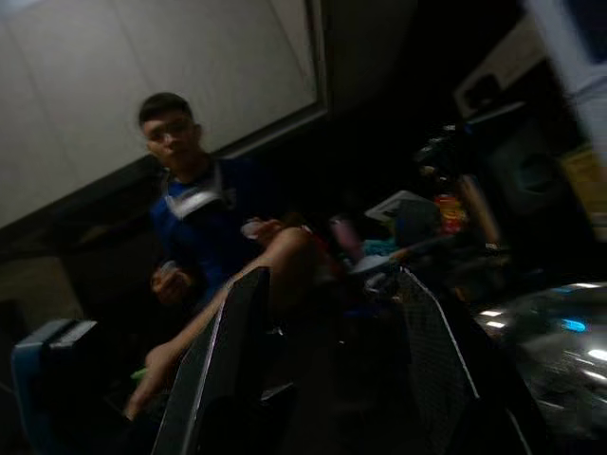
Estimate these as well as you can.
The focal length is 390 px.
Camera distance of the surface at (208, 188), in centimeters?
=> 101 cm
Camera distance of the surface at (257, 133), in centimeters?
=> 119 cm
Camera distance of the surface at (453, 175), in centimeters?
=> 64 cm
